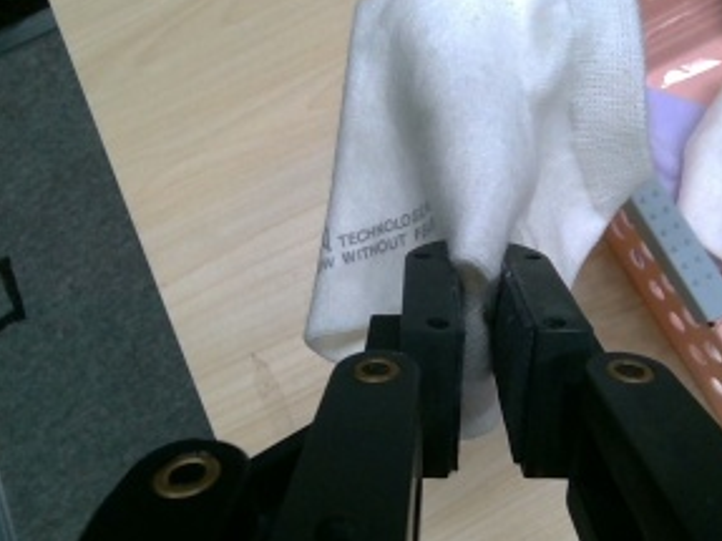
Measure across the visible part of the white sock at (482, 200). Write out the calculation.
Physical size ≈ 6.1 cm
Endpoints: (335, 178), (606, 220)
Size in pixels = √((606 − 335)² + (220 − 178)²) = 274 px
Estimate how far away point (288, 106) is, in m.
0.28
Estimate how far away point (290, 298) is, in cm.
25.6
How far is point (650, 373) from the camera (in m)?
0.07
